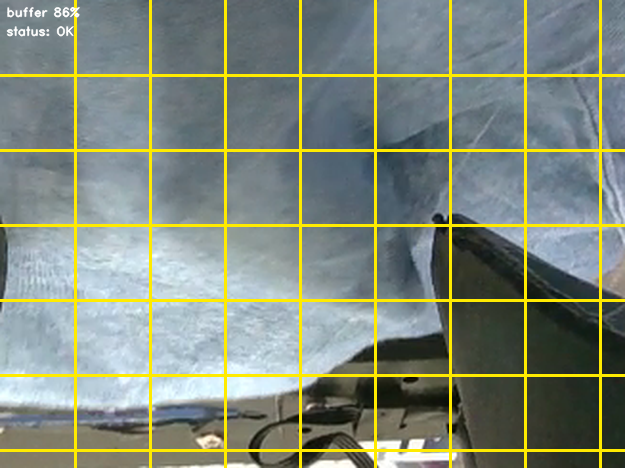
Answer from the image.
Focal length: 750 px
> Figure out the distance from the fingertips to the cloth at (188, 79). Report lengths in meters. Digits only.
0.040
